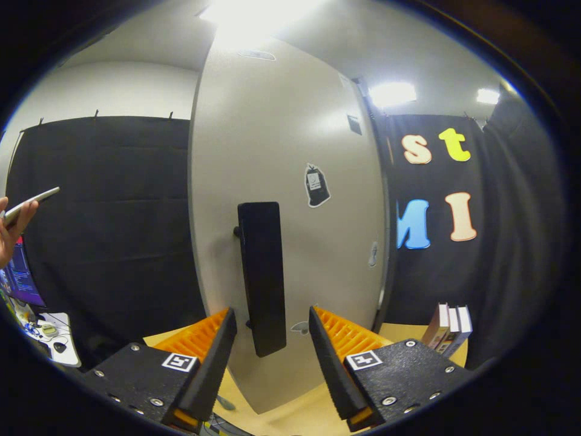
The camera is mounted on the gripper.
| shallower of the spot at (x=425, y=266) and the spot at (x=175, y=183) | The spot at (x=425, y=266) |
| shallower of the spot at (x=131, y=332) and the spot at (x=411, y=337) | The spot at (x=411, y=337) |
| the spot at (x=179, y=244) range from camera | 1.006 meters |
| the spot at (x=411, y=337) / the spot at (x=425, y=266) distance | 0.444 meters |
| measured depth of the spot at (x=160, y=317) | 0.851 meters |
